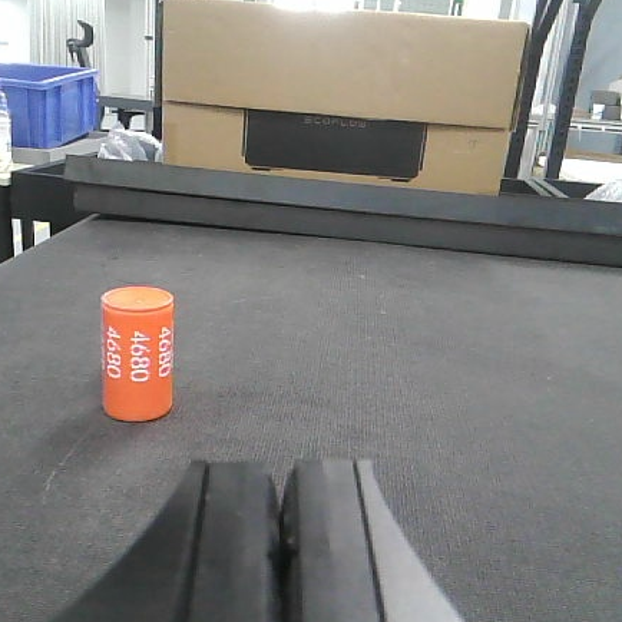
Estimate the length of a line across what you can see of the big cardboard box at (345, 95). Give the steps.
True size ≈ 46.5 cm
Edge pixels: (162, 82), (513, 108)
Size in pixels = √((513 - 162)² + (108 - 82)²) = 352 px
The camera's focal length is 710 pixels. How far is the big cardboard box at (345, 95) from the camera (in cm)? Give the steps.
Distance = focal length · true size / size in pixels = 710 · 46.5 / 352 = 93.8 cm
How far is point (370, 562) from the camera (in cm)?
8.7
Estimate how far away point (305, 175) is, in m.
0.978
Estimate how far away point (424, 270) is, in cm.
86.4
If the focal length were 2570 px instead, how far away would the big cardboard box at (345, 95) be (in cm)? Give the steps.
Distance = focal length · true size / size in pixels = 2570 · 46.5 / 352 = 339.5 cm
